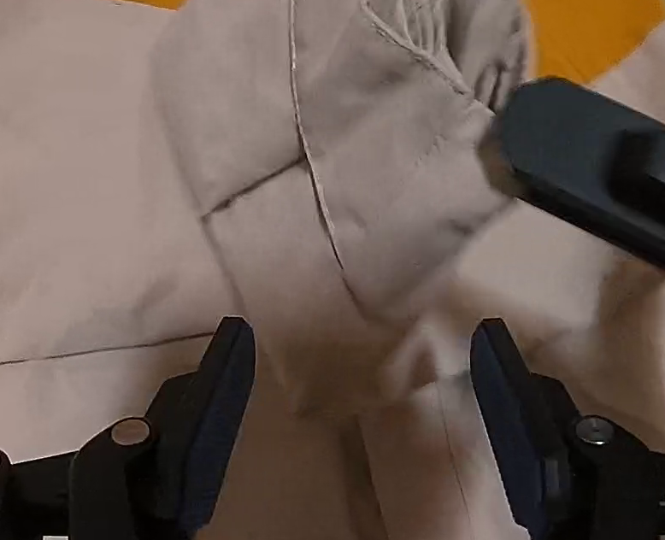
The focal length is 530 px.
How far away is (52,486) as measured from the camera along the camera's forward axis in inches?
2.82

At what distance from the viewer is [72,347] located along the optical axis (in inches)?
7.12

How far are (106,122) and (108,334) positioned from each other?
0.088 metres

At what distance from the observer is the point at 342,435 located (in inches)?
7.71

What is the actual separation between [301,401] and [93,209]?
0.360ft

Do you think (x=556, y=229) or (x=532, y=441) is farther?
(x=556, y=229)

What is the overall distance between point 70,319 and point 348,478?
0.395ft

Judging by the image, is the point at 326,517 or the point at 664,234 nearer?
the point at 664,234

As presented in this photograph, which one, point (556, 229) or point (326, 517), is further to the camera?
point (556, 229)

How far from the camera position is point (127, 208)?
0.198 meters

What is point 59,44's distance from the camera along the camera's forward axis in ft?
0.655

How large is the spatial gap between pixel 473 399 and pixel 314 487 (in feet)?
0.246

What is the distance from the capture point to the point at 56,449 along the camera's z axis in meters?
0.170

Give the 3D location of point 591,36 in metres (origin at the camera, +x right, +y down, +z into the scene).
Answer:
(0.153, -0.135, 0.261)

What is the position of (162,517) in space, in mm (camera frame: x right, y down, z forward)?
(-25, 36, 68)

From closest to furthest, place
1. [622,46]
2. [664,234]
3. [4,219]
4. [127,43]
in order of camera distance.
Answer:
[664,234] → [4,219] → [127,43] → [622,46]

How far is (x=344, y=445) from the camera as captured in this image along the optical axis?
7.67 inches

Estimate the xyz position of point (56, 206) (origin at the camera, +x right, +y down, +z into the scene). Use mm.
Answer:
(-111, -22, 190)

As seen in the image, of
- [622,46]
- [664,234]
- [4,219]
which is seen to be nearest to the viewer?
[664,234]

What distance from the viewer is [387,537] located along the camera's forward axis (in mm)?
188

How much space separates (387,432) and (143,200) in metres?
0.133

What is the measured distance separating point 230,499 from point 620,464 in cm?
14.8

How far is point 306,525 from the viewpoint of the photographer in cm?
18.3
